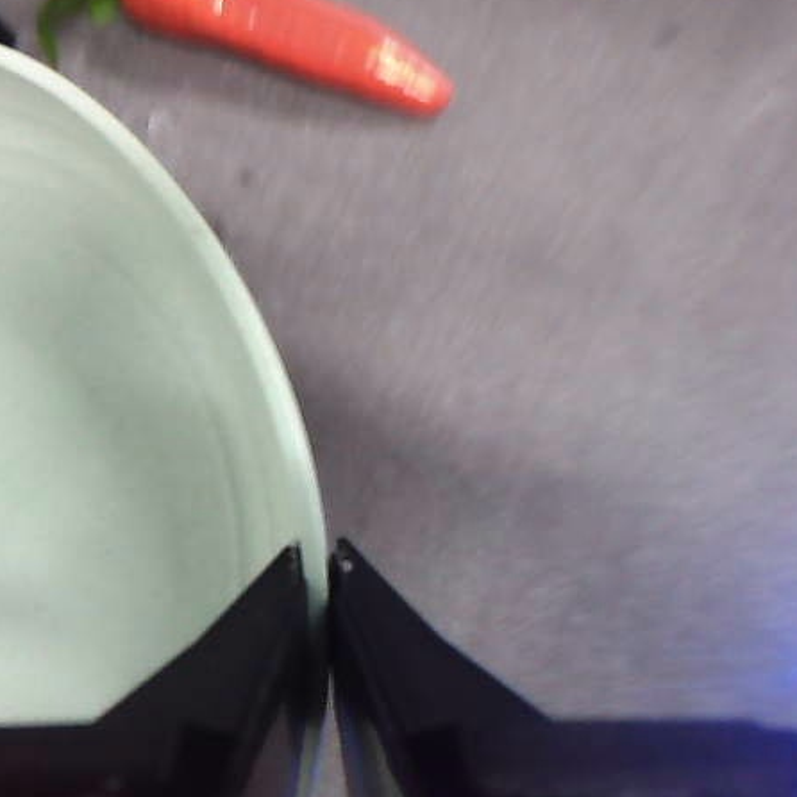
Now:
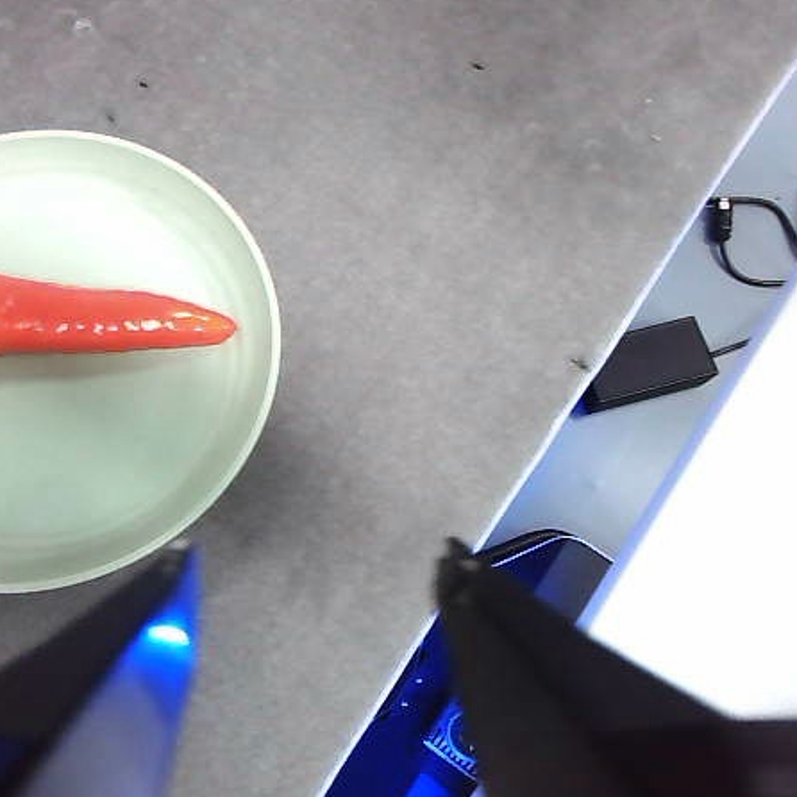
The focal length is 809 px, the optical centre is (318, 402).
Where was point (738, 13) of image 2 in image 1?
out of view
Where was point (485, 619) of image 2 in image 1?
on the gripper
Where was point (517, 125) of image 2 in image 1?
[751, 98]
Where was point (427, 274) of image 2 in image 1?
[671, 339]
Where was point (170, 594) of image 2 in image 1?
on the gripper
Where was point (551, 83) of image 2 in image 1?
[785, 24]
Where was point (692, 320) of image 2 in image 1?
out of view
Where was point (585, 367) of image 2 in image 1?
out of view
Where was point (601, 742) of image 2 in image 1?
on the gripper
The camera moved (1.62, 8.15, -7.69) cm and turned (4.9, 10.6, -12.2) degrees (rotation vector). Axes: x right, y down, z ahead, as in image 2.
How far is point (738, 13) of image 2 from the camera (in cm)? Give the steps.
In image 1: out of view, so can't triangulate
Depth by eye ≈ 41.5 cm
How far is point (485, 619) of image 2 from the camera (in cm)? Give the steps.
In image 1: it moves with the camera, so can't triangulate
Depth by eye ≈ 10.3 cm
